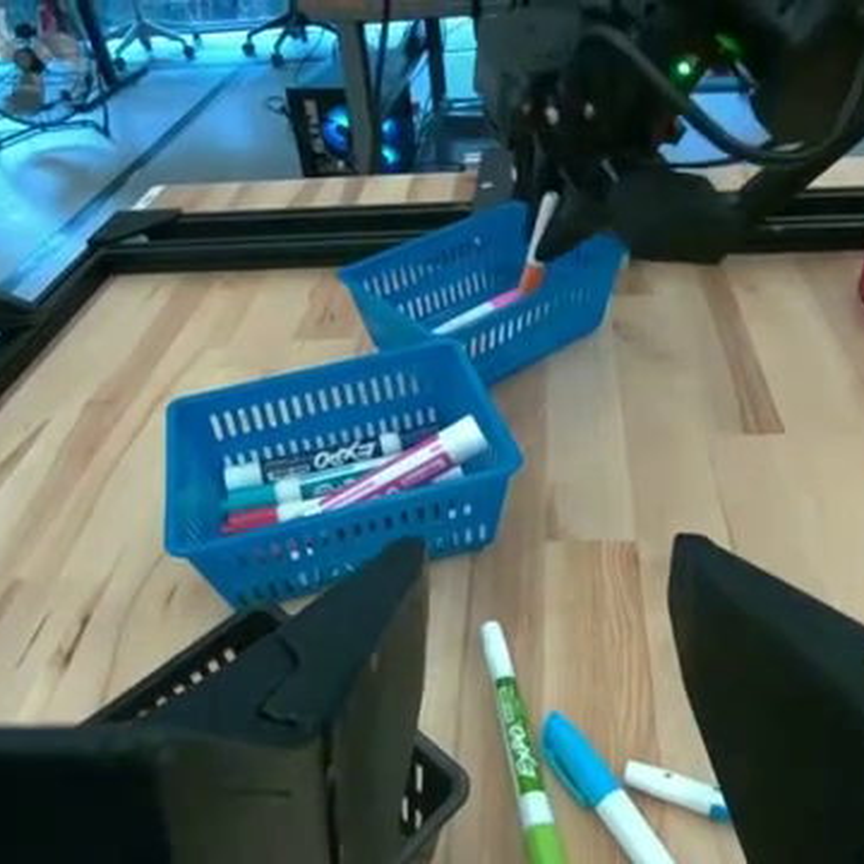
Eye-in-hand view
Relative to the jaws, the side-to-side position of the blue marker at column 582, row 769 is 2.5 centimeters to the right.
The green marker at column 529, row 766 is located 19.6 centimeters from the end effector's fingertips.
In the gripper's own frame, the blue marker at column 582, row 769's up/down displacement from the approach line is 15.0 centimeters down.
